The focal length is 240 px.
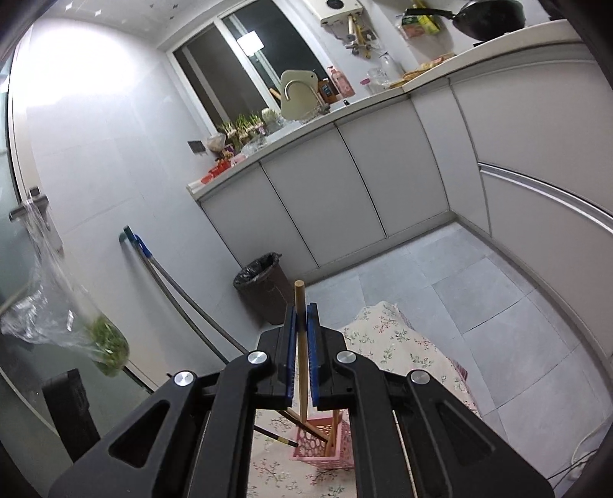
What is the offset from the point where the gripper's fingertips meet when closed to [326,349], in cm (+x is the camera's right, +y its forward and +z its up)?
(0.8, -4.3, -0.1)

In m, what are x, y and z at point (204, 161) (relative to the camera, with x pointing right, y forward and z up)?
(-0.642, 1.371, 0.603)

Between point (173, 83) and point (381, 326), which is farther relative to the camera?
point (173, 83)

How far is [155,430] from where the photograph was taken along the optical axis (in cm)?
4.5

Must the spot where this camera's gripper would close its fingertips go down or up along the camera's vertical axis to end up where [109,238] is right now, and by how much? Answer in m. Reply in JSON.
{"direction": "up", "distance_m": 0.083}

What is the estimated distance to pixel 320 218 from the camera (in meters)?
1.171

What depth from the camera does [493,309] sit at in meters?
0.591

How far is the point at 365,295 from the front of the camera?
104.7 cm

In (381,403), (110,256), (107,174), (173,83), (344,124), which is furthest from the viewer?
(173,83)

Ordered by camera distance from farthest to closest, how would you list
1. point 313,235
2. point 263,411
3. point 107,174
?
point 313,235 > point 107,174 > point 263,411

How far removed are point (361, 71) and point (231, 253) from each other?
4.840 ft

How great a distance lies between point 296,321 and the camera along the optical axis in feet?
0.381

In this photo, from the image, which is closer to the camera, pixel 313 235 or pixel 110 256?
pixel 110 256

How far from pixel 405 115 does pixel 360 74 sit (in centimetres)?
65.8

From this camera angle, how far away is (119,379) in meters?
0.367

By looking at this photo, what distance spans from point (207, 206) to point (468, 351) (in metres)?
1.315

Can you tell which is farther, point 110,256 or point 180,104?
point 180,104

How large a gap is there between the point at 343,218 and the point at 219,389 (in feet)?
3.766

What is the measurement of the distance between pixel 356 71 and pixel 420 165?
33.82 inches

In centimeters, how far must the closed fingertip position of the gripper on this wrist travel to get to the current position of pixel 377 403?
7.6

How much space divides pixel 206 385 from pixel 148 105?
1528 mm

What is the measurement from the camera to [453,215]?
3.631ft

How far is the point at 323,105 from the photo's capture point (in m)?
1.274

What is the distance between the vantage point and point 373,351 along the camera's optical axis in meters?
0.455

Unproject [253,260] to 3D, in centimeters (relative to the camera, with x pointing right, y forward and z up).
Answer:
(-27.3, 130.2, -4.3)

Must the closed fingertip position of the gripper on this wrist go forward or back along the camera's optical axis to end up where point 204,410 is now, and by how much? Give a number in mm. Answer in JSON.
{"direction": "back", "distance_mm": 66}

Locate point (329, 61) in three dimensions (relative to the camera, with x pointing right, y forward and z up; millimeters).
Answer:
(195, 1285, 1383)
